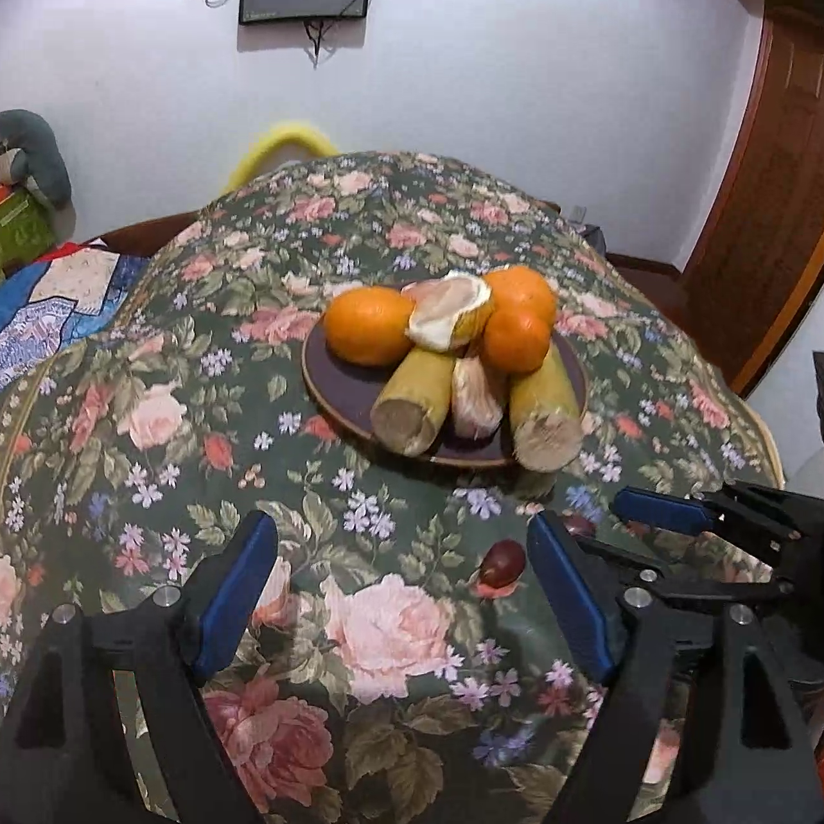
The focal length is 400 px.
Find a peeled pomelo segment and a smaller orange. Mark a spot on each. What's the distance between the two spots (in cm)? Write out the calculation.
Peeled pomelo segment: at (451, 313), depth ≈ 20.4 cm
Smaller orange: at (515, 339), depth ≈ 19.6 cm
Gap across the image ≈ 3.6 cm
Depth gap = 20.4 - 19.6 = 0.8 cm
Total distance = √(gap across the image² + depth gap²) = √(3.6² + 0.8²) = 3.7 cm
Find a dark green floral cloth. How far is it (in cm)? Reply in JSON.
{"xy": [383, 695], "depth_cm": 12.8}
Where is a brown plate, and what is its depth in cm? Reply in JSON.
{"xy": [343, 388], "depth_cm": 23.7}
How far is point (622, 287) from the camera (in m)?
0.45
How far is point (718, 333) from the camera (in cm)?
157.0
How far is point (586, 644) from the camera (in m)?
0.07
